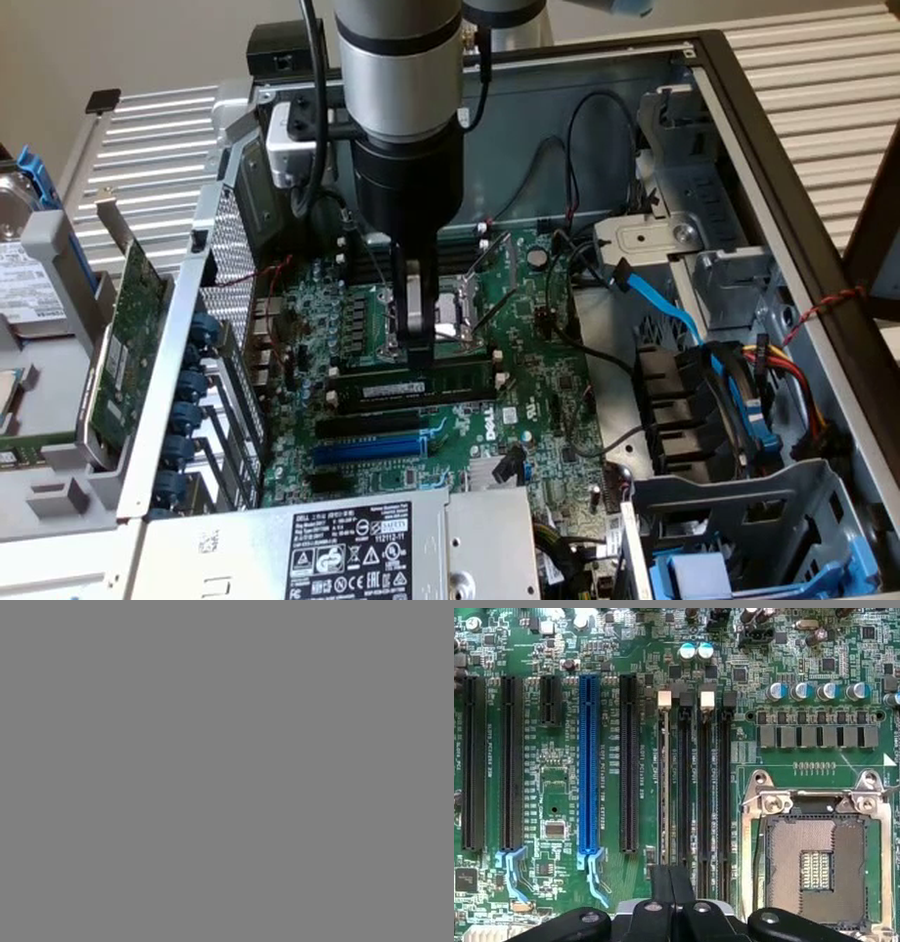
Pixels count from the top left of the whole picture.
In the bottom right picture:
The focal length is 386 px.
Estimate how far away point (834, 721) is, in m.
0.20
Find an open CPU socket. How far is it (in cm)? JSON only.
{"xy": [813, 866], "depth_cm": 19.6}
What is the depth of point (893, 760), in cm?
19.7
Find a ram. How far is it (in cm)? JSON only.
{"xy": [666, 789], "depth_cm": 19.6}
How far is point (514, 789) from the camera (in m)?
0.20
